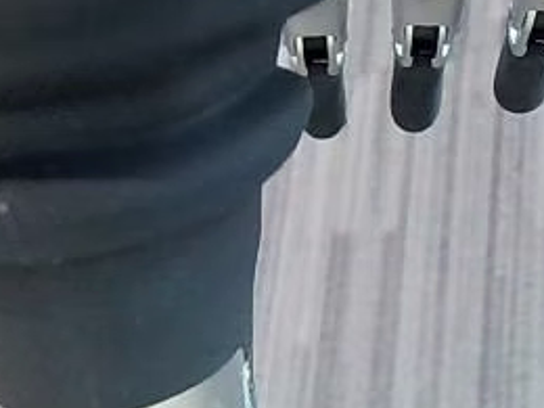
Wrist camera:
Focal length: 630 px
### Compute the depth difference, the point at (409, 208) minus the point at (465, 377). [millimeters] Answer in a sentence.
The point at (409, 208) sits deeper in the scene than the point at (465, 377), by 113 millimeters.

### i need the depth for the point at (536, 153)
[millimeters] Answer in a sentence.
The estimated depth of the point at (536, 153) from the camera is 657 millimeters.

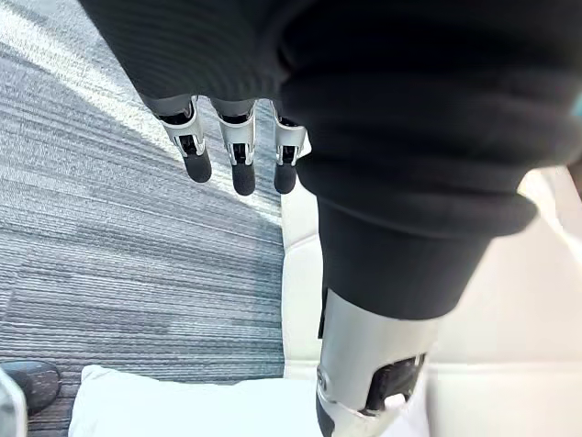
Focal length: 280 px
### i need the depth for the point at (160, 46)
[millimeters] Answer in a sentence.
The estimated depth of the point at (160, 46) from the camera is 68 millimeters.

